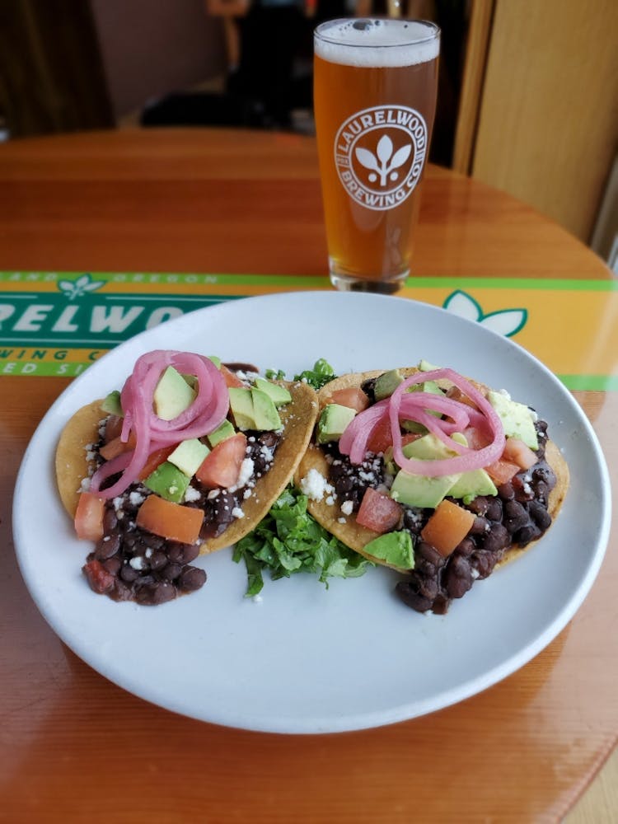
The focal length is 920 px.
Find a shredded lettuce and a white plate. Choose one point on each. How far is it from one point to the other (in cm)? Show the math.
Shredded lettuce: at (295, 546), depth ≈ 43.2 cm
White plate: at (297, 613), depth ≈ 40.9 cm
Difference across the image ≈ 2.6 cm
Depth difference = 43.2 - 40.9 = 2.3 cm
Distance = √(difference across the image² + depth difference²) = √(2.6² + 2.3²) = 3.5 cm
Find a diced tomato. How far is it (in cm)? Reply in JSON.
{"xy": [170, 519], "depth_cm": 43.7}
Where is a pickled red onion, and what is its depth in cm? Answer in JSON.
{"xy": [433, 424], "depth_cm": 45.0}
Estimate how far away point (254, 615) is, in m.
0.41
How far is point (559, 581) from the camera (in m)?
0.41
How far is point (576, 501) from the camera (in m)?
0.44
